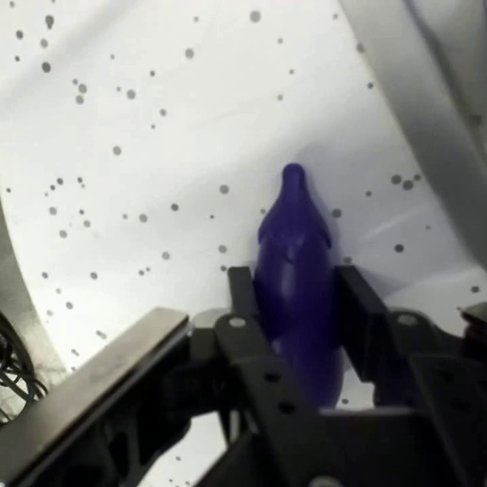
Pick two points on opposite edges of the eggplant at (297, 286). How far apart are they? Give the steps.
True size ≈ 2.5 cm
Edges: (254, 291), (335, 282)
Size in the image = sqrt((335 - 254)^2 + (291 - 282)^2) = 81 px
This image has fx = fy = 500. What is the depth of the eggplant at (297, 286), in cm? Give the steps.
Distance from the camera = focal length * true size / size in the image = 500 * 2.5 / 81 = 15.4 cm
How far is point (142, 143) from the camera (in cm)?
17.6
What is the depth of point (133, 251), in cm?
19.5
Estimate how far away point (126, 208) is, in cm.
18.8
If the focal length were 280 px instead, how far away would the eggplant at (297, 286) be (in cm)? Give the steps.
Distance from the camera = focal length * true size / size in the image = 280 * 2.5 / 81 = 8.6 cm
